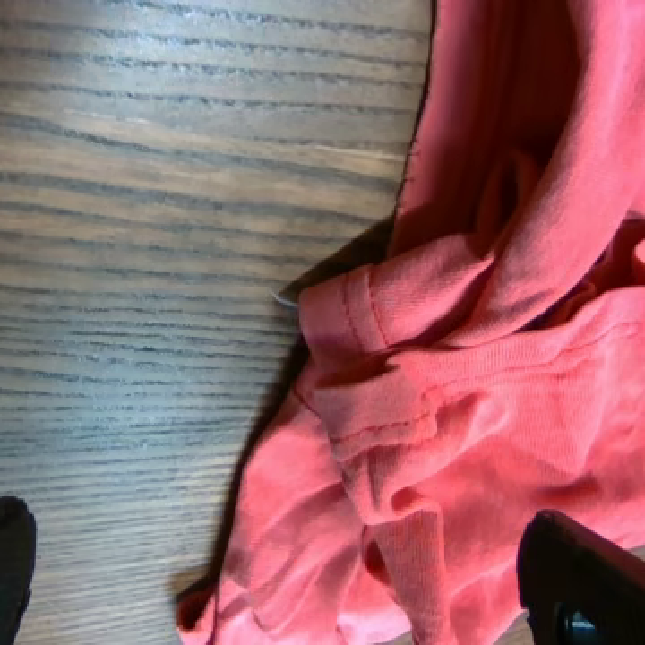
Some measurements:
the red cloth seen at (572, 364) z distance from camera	15 centimetres.
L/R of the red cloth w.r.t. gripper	Right.
